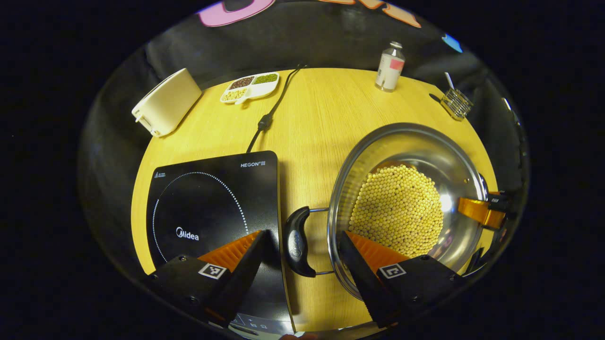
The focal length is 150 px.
I want to know how far the worktop at pixel (316, 123) is from the camera. Use m. Just the number. Answer: 0.278
Which is closer to the camera if you compare the surface at (362, 107) and the flat black induction cooktop at pixel (212, 207)? Answer: flat black induction cooktop at pixel (212, 207)
Could you check which is nearer to the camera, the shiny round steel pot at pixel (409, 203) or the surface at (393, 122)? Answer: shiny round steel pot at pixel (409, 203)
checking depth order, the surface at (319, 147) or the surface at (209, 105) nearer the camera? Answer: surface at (319, 147)
For the surface at (389, 171) and the surface at (223, 131), which is farther from the camera? Answer: surface at (223, 131)
How far back from the lens is the surface at (272, 95) in m? Just the number. Answer: 0.329
